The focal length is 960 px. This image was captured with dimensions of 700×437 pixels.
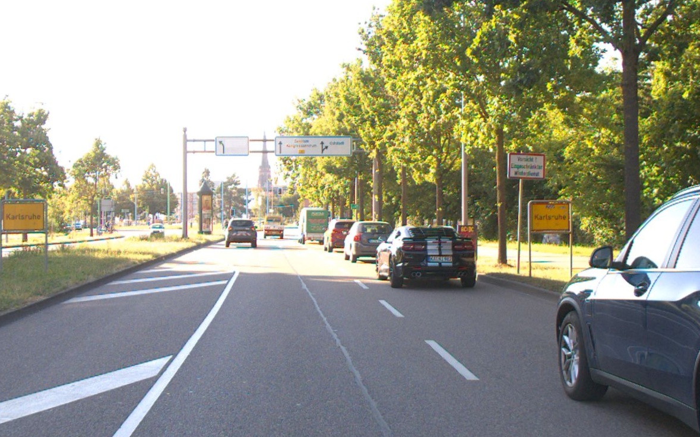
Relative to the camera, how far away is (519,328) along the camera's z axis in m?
13.6

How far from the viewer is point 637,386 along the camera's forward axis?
7.15 m

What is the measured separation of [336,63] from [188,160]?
12.2m

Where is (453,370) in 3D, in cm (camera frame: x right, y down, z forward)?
(105, 147, 980)

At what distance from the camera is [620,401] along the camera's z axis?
772 centimetres

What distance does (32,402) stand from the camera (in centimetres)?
785

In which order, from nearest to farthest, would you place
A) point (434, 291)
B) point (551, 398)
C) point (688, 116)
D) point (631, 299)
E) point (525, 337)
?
point (631, 299), point (551, 398), point (525, 337), point (434, 291), point (688, 116)

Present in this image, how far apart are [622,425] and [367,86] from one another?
132 ft

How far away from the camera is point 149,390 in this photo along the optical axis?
8468 millimetres

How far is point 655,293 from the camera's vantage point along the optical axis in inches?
262

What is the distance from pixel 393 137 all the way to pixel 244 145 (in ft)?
59.9

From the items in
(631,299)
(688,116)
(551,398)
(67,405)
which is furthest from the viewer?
(688,116)

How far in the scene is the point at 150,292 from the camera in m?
19.5

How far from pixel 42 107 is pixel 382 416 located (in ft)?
240

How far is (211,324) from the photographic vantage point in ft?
45.1

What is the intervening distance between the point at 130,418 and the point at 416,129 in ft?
101

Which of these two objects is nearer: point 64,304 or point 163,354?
point 163,354

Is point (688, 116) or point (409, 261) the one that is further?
point (688, 116)

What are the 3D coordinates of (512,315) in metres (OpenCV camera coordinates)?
(2.58, 1.47, 15.43)

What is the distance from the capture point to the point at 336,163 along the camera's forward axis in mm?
64913

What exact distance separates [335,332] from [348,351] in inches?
77.7

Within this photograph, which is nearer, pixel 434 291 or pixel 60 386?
pixel 60 386

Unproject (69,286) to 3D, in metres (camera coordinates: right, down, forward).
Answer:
(-5.37, 1.24, 18.17)
